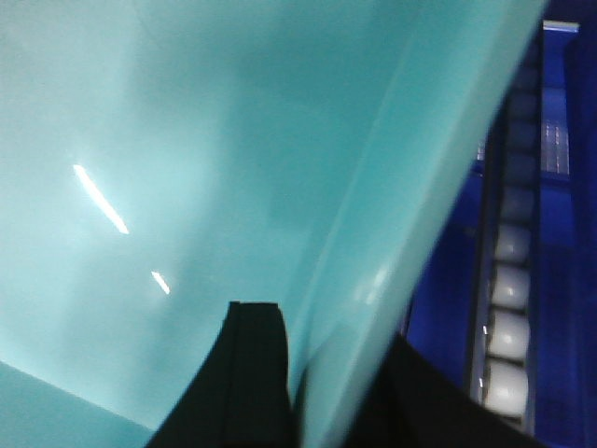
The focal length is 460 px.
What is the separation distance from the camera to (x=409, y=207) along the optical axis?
0.293 ft

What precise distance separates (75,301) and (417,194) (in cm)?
16.1

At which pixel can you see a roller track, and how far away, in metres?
(510, 300), 0.313 metres

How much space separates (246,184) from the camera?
17.6 centimetres

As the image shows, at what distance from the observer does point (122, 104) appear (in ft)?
0.581

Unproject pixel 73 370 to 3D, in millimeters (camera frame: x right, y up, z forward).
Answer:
(-96, -69, 199)

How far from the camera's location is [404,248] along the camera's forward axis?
0.321 ft

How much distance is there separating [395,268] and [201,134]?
0.327ft

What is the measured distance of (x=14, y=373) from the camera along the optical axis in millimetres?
201

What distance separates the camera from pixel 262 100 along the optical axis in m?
0.171

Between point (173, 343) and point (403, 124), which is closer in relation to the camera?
point (403, 124)

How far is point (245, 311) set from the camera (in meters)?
0.103

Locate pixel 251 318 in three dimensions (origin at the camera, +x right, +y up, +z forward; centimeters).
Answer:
(-1.0, -2.4, 10.0)

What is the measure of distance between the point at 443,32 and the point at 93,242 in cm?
14.9

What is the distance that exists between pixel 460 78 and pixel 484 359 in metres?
0.241

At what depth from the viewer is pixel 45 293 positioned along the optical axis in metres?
0.195

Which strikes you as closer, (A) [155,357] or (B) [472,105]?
(B) [472,105]

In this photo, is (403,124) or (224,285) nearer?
(403,124)
